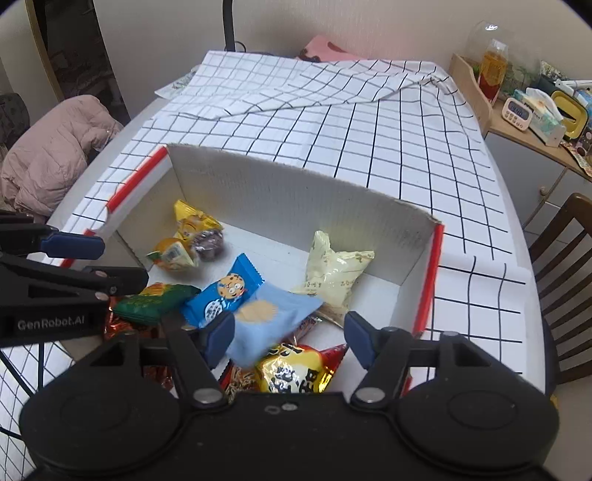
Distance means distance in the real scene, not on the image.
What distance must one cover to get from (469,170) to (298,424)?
0.49 m

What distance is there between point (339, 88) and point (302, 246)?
0.44 meters

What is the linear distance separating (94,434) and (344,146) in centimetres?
45.3

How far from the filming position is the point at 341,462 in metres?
0.04

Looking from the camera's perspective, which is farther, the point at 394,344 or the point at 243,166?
the point at 243,166

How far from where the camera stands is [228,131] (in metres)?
0.45

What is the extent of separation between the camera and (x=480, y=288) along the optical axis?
0.889 feet

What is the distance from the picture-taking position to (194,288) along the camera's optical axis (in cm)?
25.3

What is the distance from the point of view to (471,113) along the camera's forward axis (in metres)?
0.45

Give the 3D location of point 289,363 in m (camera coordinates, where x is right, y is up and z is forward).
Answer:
(-0.001, -0.077, 0.181)

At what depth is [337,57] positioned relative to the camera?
2.122ft

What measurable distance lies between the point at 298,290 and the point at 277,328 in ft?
0.18

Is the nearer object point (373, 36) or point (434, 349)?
point (434, 349)

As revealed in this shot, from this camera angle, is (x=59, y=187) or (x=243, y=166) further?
(x=59, y=187)

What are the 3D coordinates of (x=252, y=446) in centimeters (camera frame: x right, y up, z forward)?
(-0.7, -3.7, 4.2)

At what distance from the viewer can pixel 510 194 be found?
551mm

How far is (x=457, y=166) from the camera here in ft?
1.29

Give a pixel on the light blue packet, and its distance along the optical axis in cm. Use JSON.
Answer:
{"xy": [270, 326], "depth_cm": 19.8}
